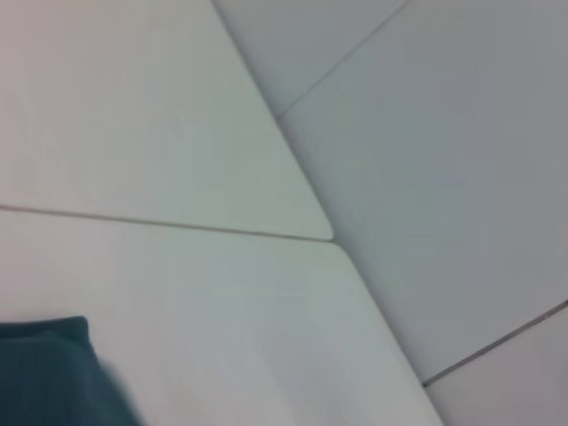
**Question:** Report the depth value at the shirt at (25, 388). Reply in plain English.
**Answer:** 304mm from the camera.

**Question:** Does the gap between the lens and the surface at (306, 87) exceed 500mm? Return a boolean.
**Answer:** true

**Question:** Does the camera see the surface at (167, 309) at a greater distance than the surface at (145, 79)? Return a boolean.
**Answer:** false

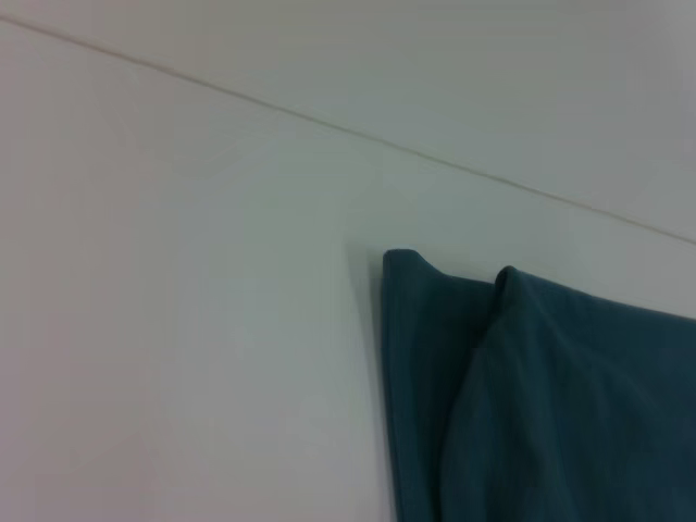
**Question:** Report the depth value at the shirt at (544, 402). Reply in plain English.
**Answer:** 242mm from the camera.

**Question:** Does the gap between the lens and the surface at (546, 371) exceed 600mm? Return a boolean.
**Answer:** false

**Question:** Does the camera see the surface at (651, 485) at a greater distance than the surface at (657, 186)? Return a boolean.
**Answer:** false

